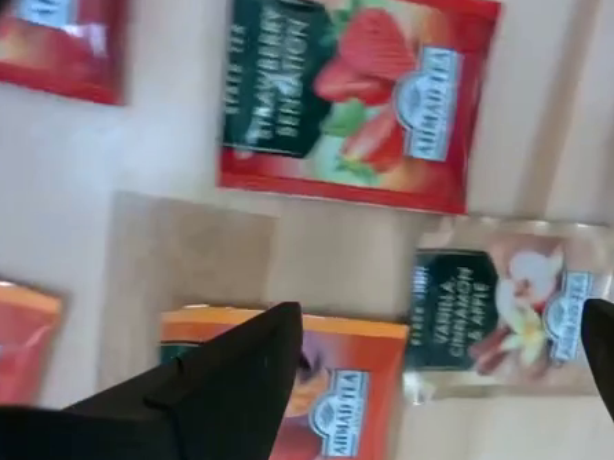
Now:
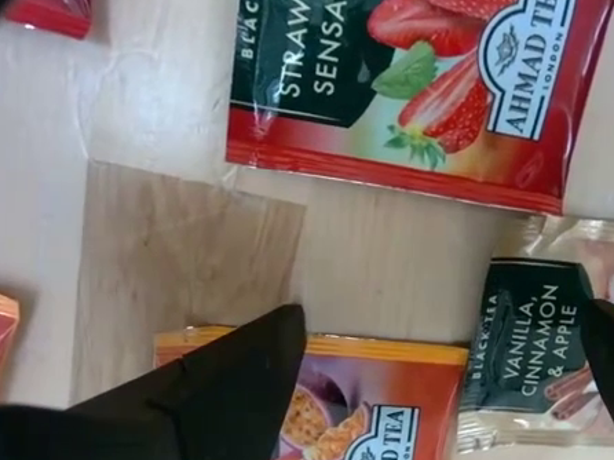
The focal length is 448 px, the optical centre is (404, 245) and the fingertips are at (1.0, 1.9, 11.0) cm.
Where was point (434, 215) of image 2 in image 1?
[372, 220]
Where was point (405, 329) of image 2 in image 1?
[355, 306]
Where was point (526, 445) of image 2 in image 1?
[459, 398]
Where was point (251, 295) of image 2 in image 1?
[237, 284]
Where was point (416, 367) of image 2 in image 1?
[367, 339]
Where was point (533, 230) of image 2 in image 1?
[447, 227]
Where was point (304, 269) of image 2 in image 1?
[278, 264]
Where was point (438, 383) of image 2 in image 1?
[384, 352]
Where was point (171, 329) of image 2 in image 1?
[175, 309]
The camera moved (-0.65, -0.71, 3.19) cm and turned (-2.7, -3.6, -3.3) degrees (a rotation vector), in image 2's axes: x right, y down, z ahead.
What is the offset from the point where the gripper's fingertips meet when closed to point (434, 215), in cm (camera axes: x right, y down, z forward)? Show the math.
Match in image 1: (372, 220)
Lens distortion: small
Without the rotation = (372, 220) rotated by (2.7, 3.6, 3.3) degrees = (402, 198)
Shift in x = 402 - 434 = -32 px
Pixels from centre = 402 - 404 = -2 px
Depth = (focal length · move right - pixels from centre · move ahead) / shift = (448 · (-0.65) - (-2) · 3.19) / (-32) = (-291.2 - (-6.38)) / (-32) = -284.82 / (-32) = 8.9 cm
Right of the camera = (x - centre x) · depth / focal length = (434 - 404) · 8.9 / 448 = 0.6 cm
Down from the camera = (y - centre y) · depth / focal length = (215 - 245) · 8.9 / 448 = -0.6 cm
From the fingertips = (right, down, depth) - fingertips = (0.6, -0.6, 8.9) - (1.0, 1.9, 11.0) = (-0.4, -2.5, -2.1) cm
If I closed now, would that point be between the fingertips? no
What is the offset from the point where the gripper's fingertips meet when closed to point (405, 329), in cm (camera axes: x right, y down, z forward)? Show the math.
Match in image 1: (355, 306)
Lens distortion: small
Without the rotation = (355, 306) rotated by (2.7, 3.6, 3.3) degrees = (381, 282)
Shift in y = 282 - 329 = -47 px
Pixels from centre = 282 - 245 = 37 px
Depth = (focal length · move down - pixels from centre · move ahead) / shift = (448 · (-0.71) - 37 · 3.19) / (-47) = (-318.08 - 118.03) / (-47) = -436.11 / (-47) = 9.3 cm
Right of the camera = (x - centre x) · depth / focal length = (405 - 404) · 9.3 / 448 = 0.0 cm
Down from the camera = (y - centre y) · depth / focal length = (329 - 245) · 9.3 / 448 = 1.7 cm
From the fingertips = (right, down, depth) - fingertips = (0.0, 1.7, 9.3) - (1.0, 1.9, 11.0) = (-1.0, -0.2, -1.7) cm
If I closed now, would that point be between the fingertips? yes
